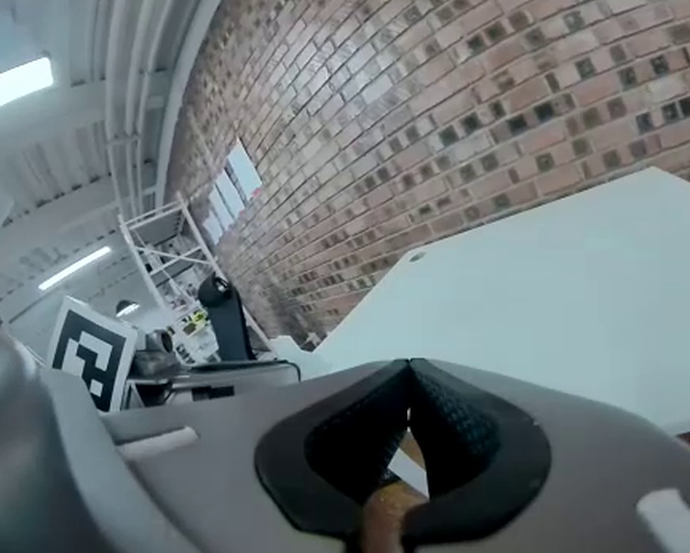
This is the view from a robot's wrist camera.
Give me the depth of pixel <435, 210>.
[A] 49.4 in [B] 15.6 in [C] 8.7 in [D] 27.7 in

D

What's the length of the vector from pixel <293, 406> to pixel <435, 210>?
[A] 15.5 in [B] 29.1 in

B

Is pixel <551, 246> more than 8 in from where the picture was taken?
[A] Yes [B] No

A

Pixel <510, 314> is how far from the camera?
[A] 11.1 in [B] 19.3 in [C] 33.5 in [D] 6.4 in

A

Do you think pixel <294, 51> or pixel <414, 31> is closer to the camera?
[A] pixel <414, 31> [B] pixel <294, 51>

A

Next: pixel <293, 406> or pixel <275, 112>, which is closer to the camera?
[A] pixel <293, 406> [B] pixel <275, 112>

A

